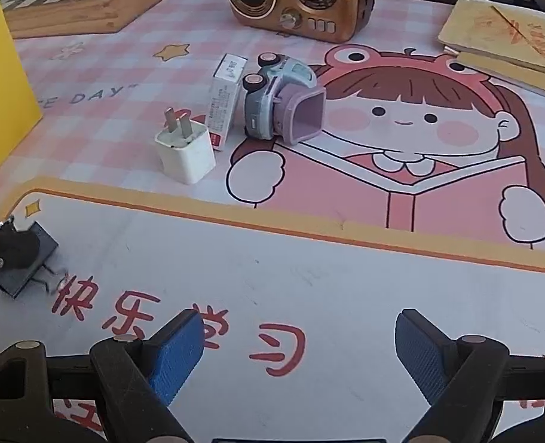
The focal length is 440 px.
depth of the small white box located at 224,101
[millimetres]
255 mm
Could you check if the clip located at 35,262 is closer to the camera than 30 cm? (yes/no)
yes
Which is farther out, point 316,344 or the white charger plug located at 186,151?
the white charger plug located at 186,151
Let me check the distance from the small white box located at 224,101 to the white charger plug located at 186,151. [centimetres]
3.7 cm
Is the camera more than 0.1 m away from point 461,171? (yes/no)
yes
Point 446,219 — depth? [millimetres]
230 mm
